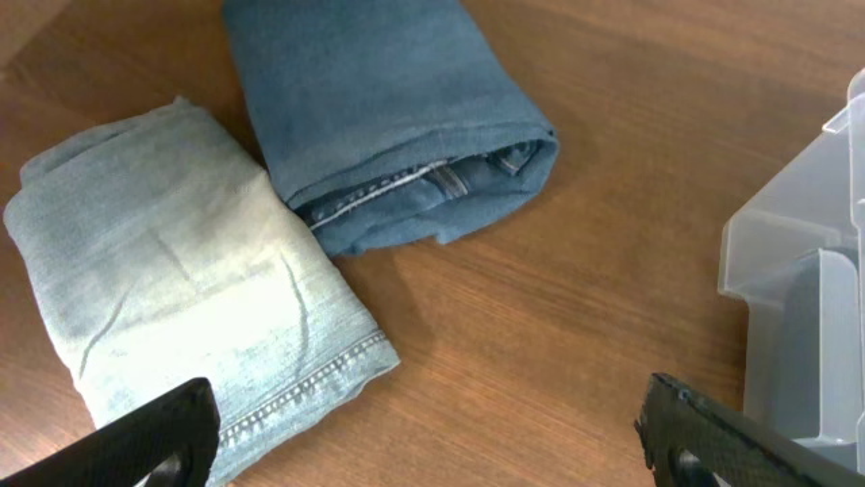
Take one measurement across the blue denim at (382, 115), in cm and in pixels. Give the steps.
Physical size ~ 19.0 cm
Endpoints: (256, 131), (526, 98)
Size in the image = sqrt((526 - 256)**2 + (131 - 98)**2) = 272 px
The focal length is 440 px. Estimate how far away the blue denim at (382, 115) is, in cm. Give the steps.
Distance from the camera = focal length * physical size / size in the image = 440 * 19.0 / 272 = 30.7 cm
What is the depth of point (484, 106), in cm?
28.9
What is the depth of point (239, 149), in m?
0.317
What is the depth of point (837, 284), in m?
0.198
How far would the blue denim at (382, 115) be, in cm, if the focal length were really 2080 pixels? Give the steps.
Distance from the camera = focal length * physical size / size in the image = 2080 * 19.0 / 272 = 145.3 cm
